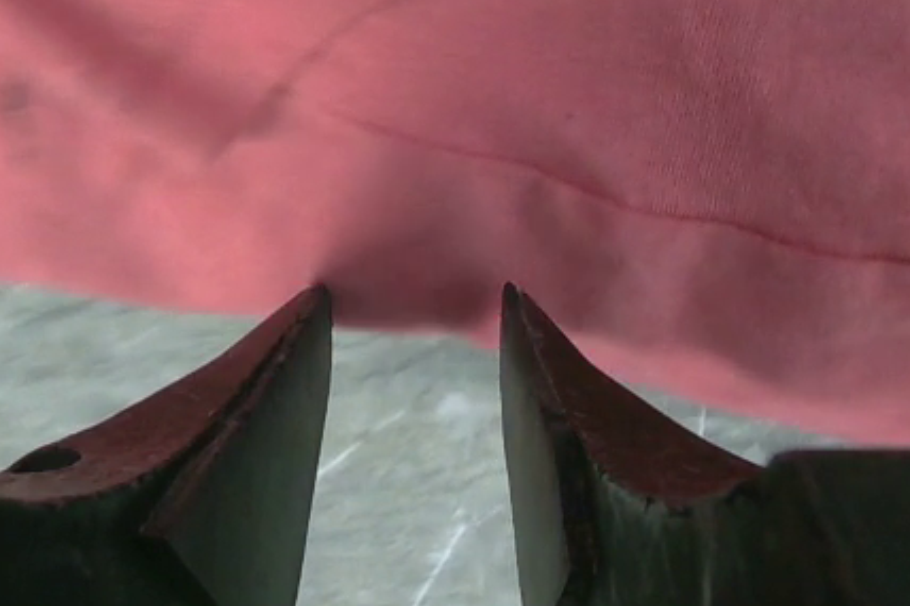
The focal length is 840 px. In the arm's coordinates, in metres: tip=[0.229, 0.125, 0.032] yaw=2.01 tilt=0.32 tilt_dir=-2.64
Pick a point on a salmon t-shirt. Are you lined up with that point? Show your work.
Salmon t-shirt: pixel (447, 24)
Going straight down, the gripper lands at: (417, 259)
Error right in the picture ≈ 0.006 m
Error up in the picture ≈ 0.046 m
Picture right, in the arm's axes = (cos(yaw), sin(yaw)) = (cos(2.01), sin(2.01)) = (-0.425, 0.905)
Picture up, in the arm's axes = (-sin(yaw), cos(yaw)) = (-0.905, -0.425)
Move = error right × picture right + error up × picture up = 0.006 × (-0.425, 0.905) + 0.046 × (-0.905, -0.425) = (-0.044, -0.014) m
Target = tip + move = (0.229, 0.125) + (-0.044, -0.014) = (0.185, 0.111) m
Length of the move = √((-0.044)² + (-0.014)²) = 0.046 m
Lined up (within 0.02 m)? 0.046 ≥ 0.02, so no
